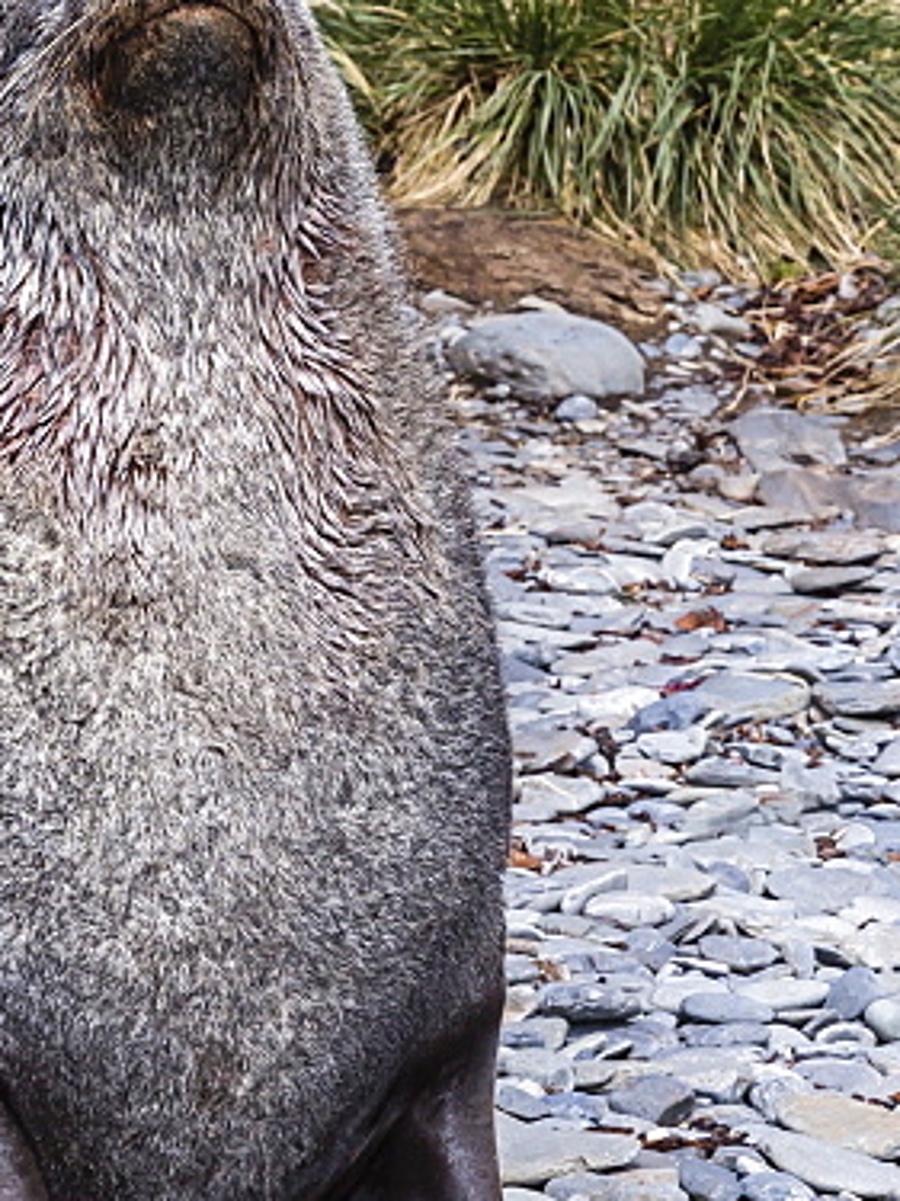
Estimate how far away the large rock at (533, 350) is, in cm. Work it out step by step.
Opposite edges: (443, 355), (641, 355)
Actual size ≈ 36.3 cm
Size in pixels = 641 - 443 = 198 px
Focal length ≈ 3150 px
Depth = focal length × actual size / size in pixels = 3150 × 36.3 / 198 = 577.5 cm
